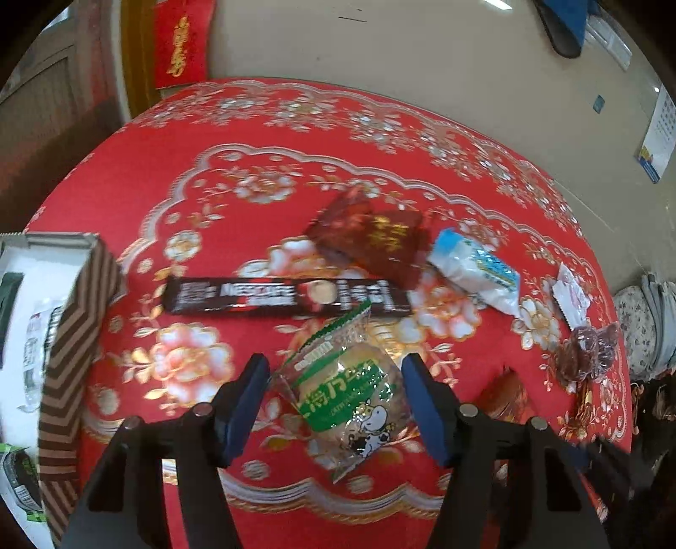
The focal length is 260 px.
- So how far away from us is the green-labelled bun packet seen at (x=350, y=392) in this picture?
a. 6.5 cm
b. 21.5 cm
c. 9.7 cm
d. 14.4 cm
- c
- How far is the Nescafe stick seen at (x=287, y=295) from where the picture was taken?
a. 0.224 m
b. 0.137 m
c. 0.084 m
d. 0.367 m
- b
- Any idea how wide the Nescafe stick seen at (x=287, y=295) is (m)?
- 0.020 m.
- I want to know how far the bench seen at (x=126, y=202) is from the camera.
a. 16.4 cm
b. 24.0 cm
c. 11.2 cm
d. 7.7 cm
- a
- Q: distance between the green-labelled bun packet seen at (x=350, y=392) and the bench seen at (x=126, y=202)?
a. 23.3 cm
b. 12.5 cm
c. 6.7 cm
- a
